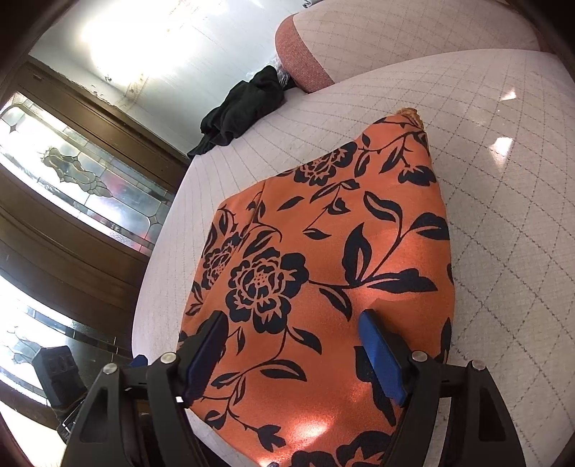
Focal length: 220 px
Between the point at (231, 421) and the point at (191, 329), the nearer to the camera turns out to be the point at (231, 421).
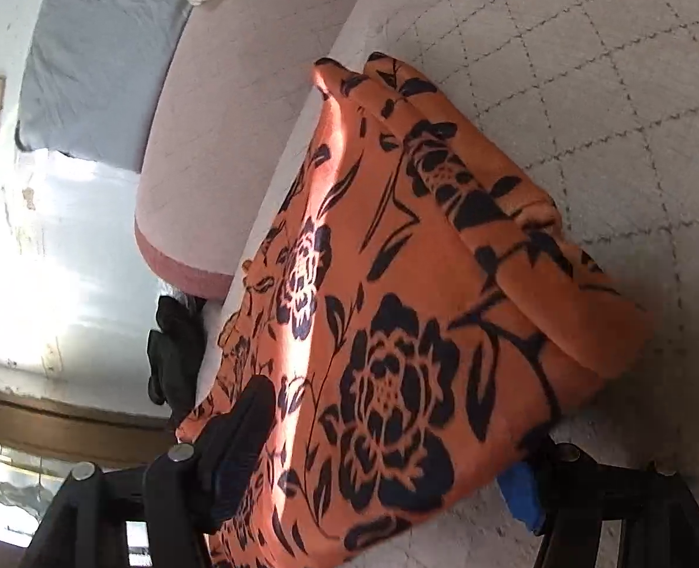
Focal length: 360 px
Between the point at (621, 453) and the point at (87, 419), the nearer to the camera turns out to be the point at (621, 453).
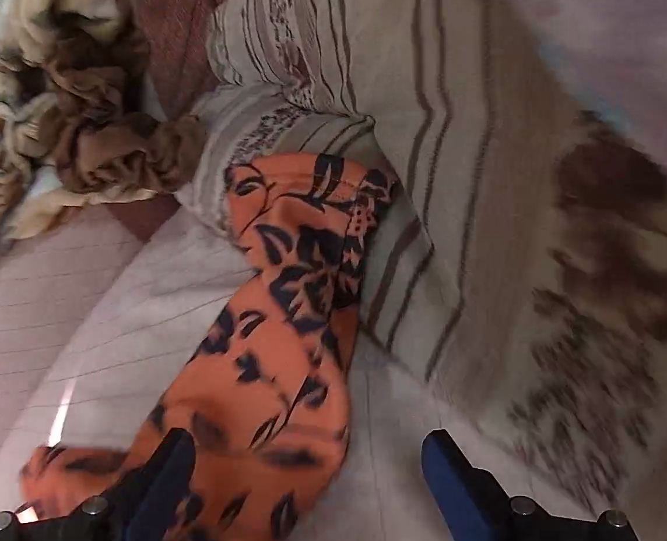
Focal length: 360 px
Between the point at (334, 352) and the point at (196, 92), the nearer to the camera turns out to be the point at (334, 352).
